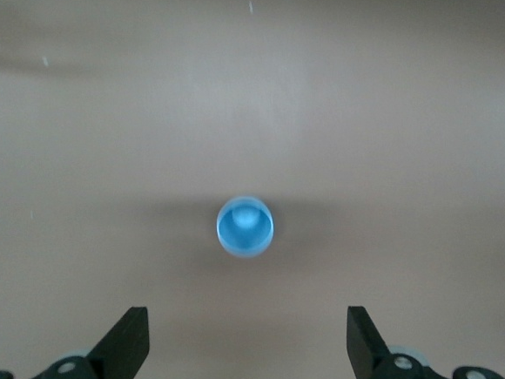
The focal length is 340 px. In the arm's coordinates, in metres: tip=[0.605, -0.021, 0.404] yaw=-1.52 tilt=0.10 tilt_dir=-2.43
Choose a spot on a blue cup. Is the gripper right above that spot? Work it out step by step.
Blue cup: at (245, 220)
Going straight down, the gripper lands at: (249, 184)
Error right in the image ≈ -0.009 m
Error up in the image ≈ -0.057 m
Image right, in the arm's axes = (cos(yaw), sin(yaw)) = (cos(-1.52), sin(-1.52)) = (0.051, -0.999)
Image up, in the arm's axes = (-sin(yaw), cos(yaw)) = (0.999, 0.051)
Move = error right * image right + error up * image up = -0.009 * (0.051, -0.999) + (-0.057) * (0.999, 0.051) = (-0.057, 0.006) m
Target = tip + move = (0.605, -0.021) + (-0.057, 0.006) = (0.548, -0.015) m
Distance to move = sqrt((-0.057)^2 + 0.006^2) = 0.057 m
Lined up (within 0.02 m)? 0.057 >= 0.02, so no
